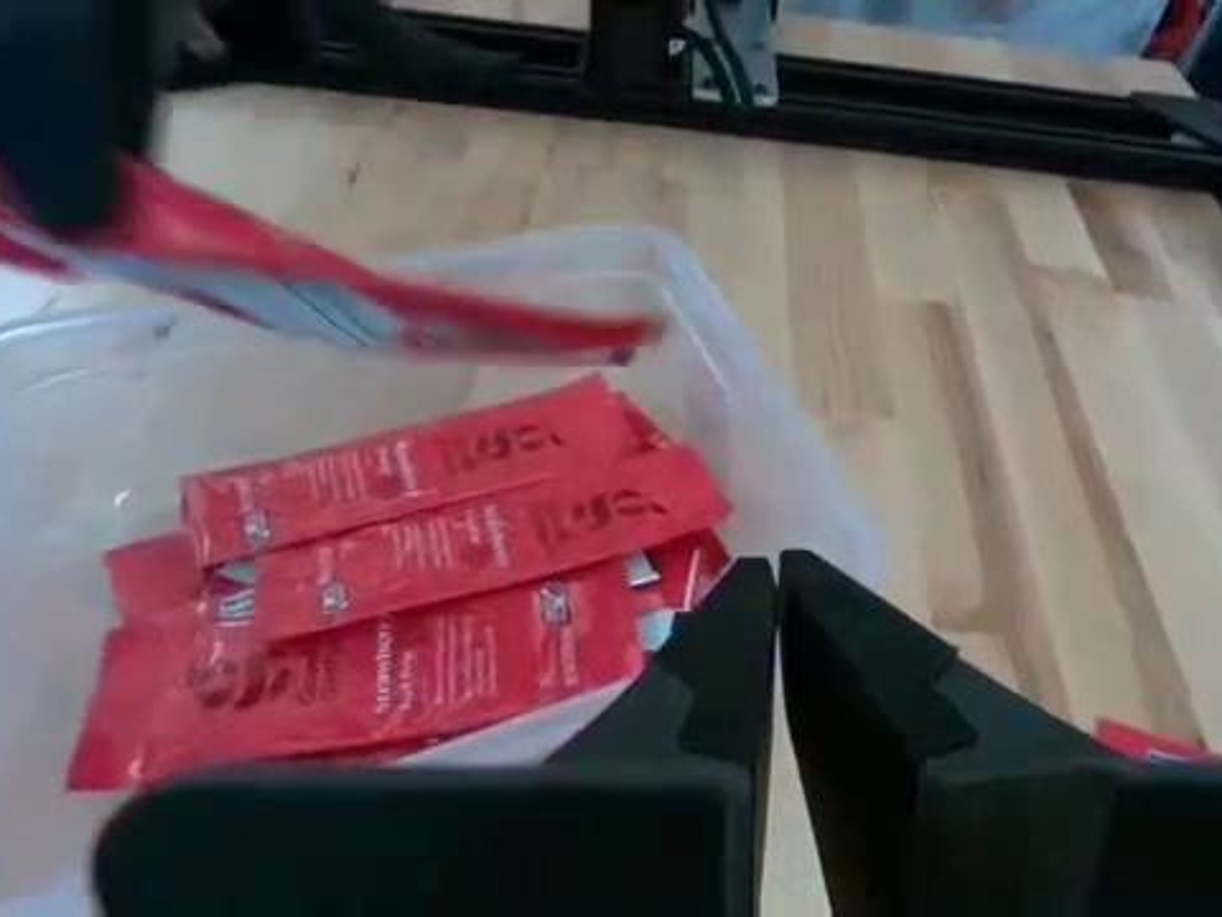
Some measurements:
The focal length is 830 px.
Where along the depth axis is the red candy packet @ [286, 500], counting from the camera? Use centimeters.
27.5 centimeters.
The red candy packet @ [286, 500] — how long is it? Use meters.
0.153 meters.
